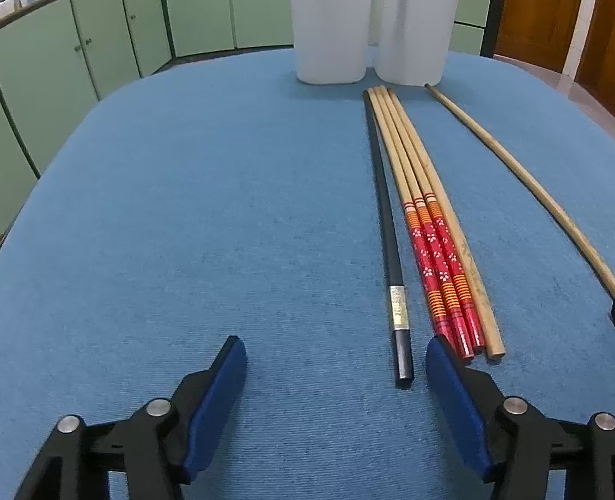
Estimate the distance between the camera and the spot at (232, 260).
[1] 63.5 cm [2] 31.3 cm [3] 15.4 cm
3
Depth to the spot at (89, 209), please.
[1] 18.6 cm [2] 6.1 cm [3] 32.3 cm [4] 10.7 cm
1
What is the distance between the spot at (517, 116) and the spot at (533, 371), measured point to point?
[1] 42.0 cm [2] 24.6 cm [3] 14.4 cm
2
Does the spot at (169, 79) appear deeper in the image than the spot at (488, 139)?
[1] No [2] Yes
2
